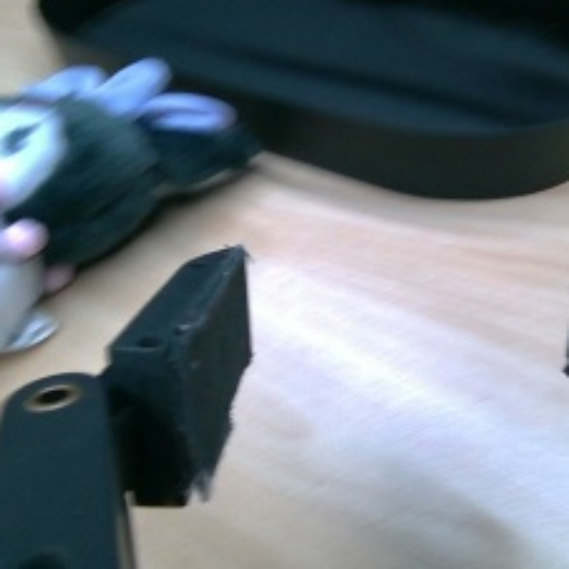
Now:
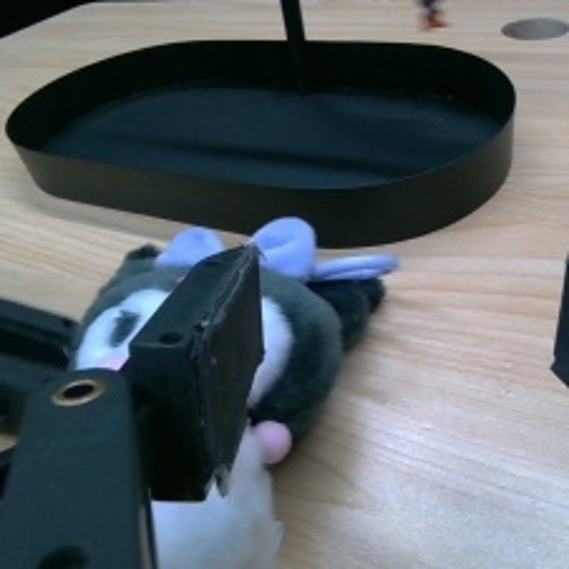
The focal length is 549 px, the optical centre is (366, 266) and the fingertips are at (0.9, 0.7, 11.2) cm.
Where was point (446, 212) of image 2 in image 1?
[549, 173]
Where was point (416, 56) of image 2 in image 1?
out of view
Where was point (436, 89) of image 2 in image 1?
[542, 15]
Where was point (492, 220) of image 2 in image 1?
out of view
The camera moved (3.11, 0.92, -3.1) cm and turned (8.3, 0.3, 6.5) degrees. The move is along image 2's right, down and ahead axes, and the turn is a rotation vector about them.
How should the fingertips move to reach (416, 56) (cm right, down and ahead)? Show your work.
Same point in image 1: out of view, so can't triangulate
Estimated depth ≈ 31.9 cm
Right of the camera = (x − centre x) × depth ÷ focal length = (416 − 366) × 31.9 ÷ 549 = 2.9 cm
Down from the camera = (y − centre y) × depth ÷ focal length = (56 − 266) × 31.9 ÷ 549 = -12.2 cm
Offset = (right, down, depth) − fingertips = (2.9, -12.2, 31.9) − (0.9, 0.7, 11.2) = (2.0, -12.9, 20.7) cm
Between the fingers? no
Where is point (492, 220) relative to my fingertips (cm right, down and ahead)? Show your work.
Same point in image 1: out of view, so can't triangulate
Estimated depth ≈ 23.5 cm
Right of the camera = (x − centre x) × depth ÷ focal length = (492 − 366) × 23.5 ÷ 549 = 5.4 cm
Down from the camera = (y − centre y) × depth ÷ focal length = (220 − 266) × 23.5 ÷ 549 = -2.0 cm
Offset = (right, down, depth) − fingertips = (5.4, -2.0, 23.5) − (0.9, 0.7, 11.2) = (4.5, -2.7, 12.3) cm
Between the fingers? no
